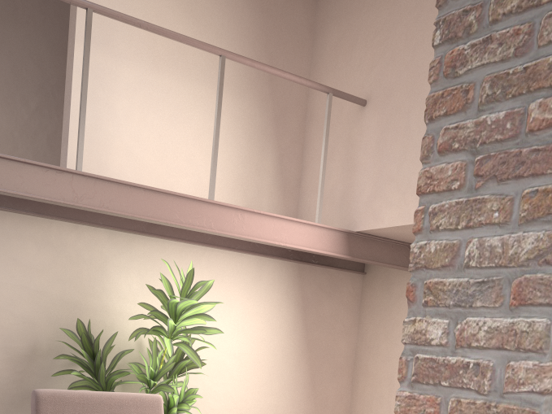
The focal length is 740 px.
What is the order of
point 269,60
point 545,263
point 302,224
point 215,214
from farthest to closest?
point 269,60
point 302,224
point 215,214
point 545,263

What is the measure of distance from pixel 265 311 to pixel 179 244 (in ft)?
2.96

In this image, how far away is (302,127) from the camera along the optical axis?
257 inches

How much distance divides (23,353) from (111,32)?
233 cm

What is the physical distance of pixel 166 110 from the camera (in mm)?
5900

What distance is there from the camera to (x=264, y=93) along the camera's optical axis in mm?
6371

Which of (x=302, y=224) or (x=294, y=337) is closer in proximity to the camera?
(x=302, y=224)

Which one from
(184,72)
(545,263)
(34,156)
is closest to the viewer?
(545,263)

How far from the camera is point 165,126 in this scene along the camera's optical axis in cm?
588

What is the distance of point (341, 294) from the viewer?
21.2 feet

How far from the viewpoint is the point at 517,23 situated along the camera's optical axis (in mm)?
1496

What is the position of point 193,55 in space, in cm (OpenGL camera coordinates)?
(-60, 108, -607)

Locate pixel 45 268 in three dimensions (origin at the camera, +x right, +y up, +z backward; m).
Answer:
(-1.56, -0.42, -5.17)

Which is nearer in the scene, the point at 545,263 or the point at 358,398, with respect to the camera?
the point at 545,263

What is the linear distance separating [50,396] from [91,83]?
2.36 meters

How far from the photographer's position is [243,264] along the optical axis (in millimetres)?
5977

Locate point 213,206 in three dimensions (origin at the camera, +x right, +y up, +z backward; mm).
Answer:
(-413, -6, -5100)

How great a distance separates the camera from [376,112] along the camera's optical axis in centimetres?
574

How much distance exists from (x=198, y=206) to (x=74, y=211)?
0.92 m

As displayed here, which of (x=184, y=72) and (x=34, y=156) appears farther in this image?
(x=34, y=156)

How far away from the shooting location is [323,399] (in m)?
6.24

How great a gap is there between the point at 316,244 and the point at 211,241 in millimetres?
856

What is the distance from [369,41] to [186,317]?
253 centimetres
